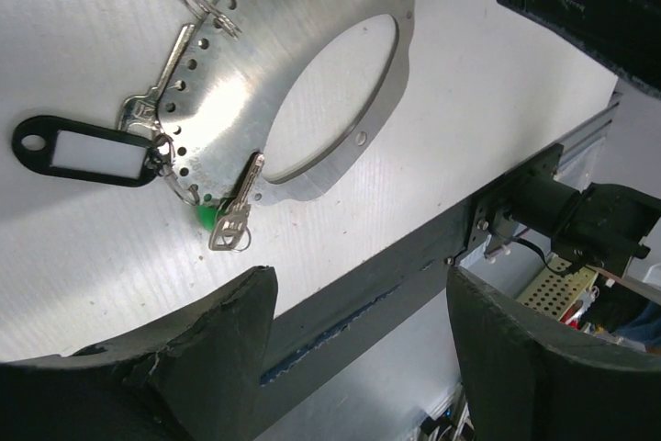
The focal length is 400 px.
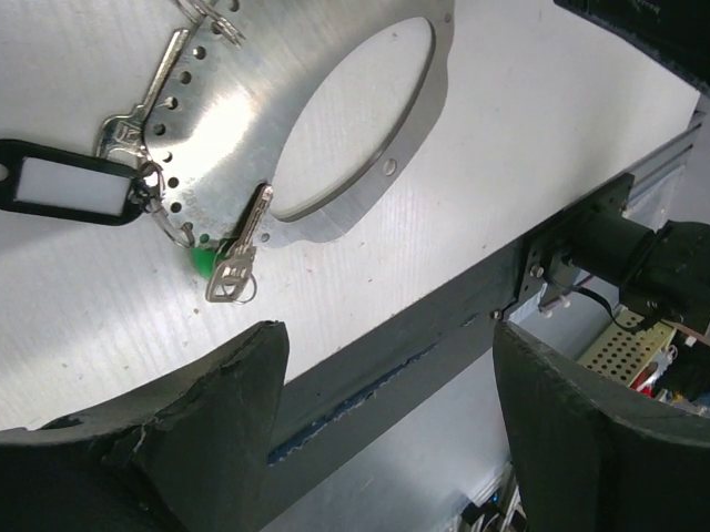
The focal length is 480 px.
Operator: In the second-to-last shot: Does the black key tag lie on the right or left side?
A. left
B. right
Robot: A
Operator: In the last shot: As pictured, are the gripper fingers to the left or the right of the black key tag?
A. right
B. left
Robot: A
